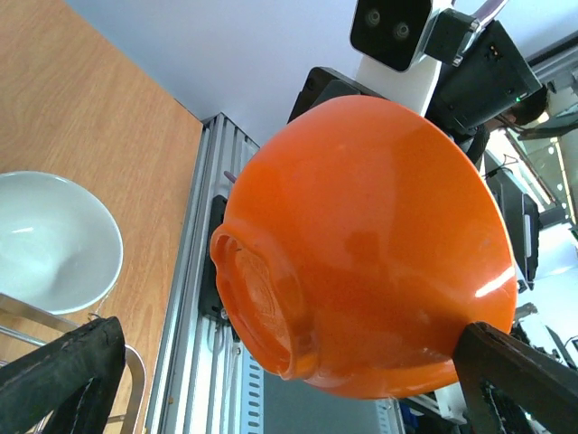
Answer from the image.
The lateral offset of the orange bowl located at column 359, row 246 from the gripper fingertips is 18 mm to the right.
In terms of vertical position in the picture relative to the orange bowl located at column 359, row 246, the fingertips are further down.
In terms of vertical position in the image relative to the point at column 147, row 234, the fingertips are further down.
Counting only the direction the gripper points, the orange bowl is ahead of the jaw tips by 8 mm.
